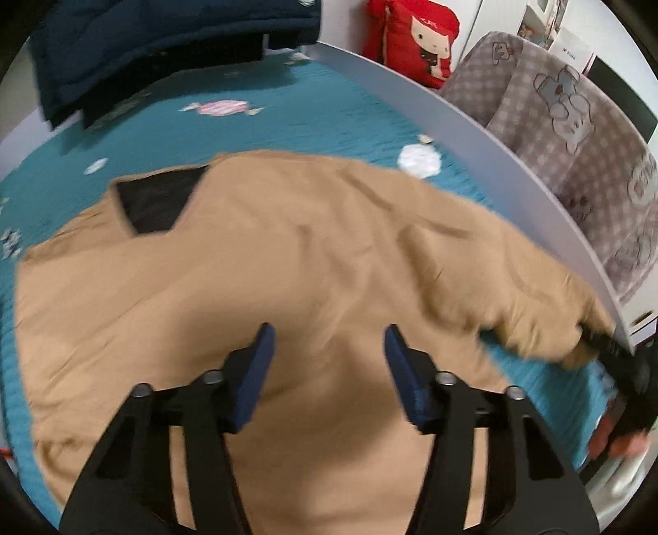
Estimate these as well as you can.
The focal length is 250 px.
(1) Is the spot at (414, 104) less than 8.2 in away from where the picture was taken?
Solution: nope
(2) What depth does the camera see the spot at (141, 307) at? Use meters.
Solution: 0.145 m or so.
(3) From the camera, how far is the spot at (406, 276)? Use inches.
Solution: The depth is 7.3 in.
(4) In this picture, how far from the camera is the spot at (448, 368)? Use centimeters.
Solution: 14.7 cm, roughly.
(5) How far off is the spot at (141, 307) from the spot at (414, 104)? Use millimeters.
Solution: It comes to 469 mm.
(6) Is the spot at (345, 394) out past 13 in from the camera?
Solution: nope
